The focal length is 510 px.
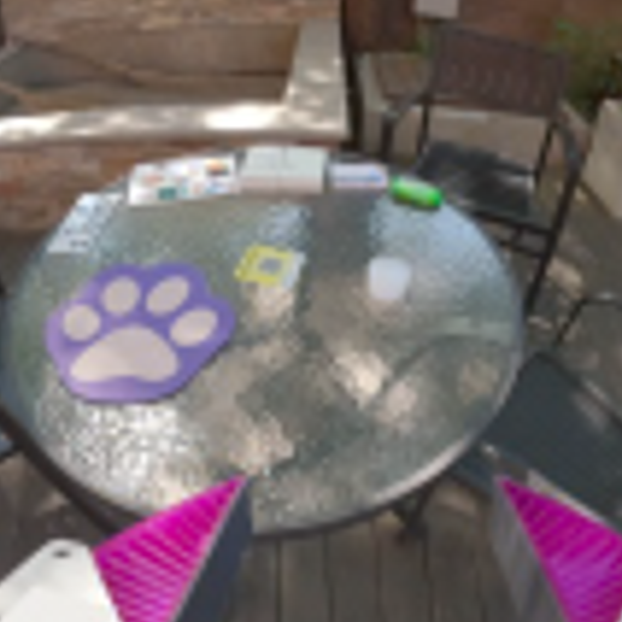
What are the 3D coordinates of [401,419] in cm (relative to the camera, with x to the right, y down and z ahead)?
(10.5, 12.7, 58.6)

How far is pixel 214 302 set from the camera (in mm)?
710

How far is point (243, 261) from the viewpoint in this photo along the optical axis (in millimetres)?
783

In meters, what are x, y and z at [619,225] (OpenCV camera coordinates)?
(1.550, -0.431, 2.245)

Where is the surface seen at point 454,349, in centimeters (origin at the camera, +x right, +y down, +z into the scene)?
(19.0, 5.1, 66.5)

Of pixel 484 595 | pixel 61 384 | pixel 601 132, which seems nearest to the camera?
pixel 61 384

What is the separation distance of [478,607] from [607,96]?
3.69 m

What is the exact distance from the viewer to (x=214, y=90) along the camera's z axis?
3.12 meters

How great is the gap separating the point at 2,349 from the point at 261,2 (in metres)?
3.17

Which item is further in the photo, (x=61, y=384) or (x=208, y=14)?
(x=208, y=14)

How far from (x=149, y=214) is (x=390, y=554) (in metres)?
0.92

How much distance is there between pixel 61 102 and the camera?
298.7 centimetres

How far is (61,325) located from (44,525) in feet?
2.56

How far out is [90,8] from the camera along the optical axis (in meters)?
2.98

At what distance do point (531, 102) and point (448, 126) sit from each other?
984mm

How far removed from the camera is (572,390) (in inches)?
40.32

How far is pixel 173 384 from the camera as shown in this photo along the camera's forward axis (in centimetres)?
60.9

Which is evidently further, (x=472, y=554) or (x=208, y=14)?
(x=208, y=14)

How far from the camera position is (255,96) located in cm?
305.8

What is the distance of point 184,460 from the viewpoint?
21.30 inches

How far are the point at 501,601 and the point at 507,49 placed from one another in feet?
5.53

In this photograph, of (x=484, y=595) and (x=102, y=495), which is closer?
(x=102, y=495)

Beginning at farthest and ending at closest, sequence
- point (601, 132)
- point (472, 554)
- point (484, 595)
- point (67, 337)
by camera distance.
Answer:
1. point (601, 132)
2. point (472, 554)
3. point (484, 595)
4. point (67, 337)
